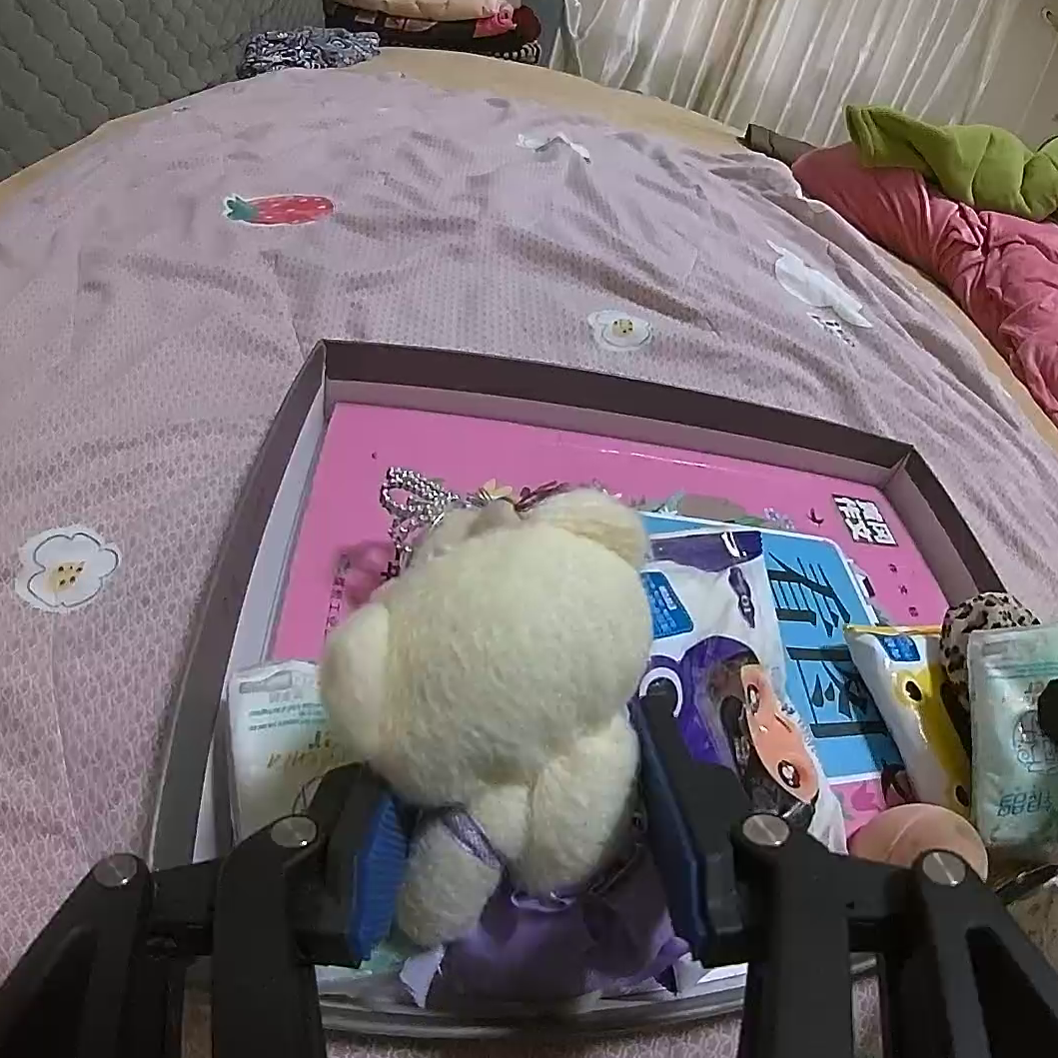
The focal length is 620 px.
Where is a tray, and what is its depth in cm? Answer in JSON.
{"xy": [904, 461], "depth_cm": 29.0}
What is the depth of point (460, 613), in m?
0.089
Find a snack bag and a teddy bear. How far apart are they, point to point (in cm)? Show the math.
Snack bag: pixel (904, 708), depth ≈ 18.1 cm
Teddy bear: pixel (505, 658), depth ≈ 8.7 cm
Gap across the image ≈ 13.9 cm
Depth gap = 18.1 - 8.7 = 9.4 cm
Straight-line distance = sqrt(gap across the image^2 + depth gap^2) = sqrt(13.9^2 + 9.4^2) = 16.8 cm
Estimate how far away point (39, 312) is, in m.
0.223
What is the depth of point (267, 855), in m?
0.071
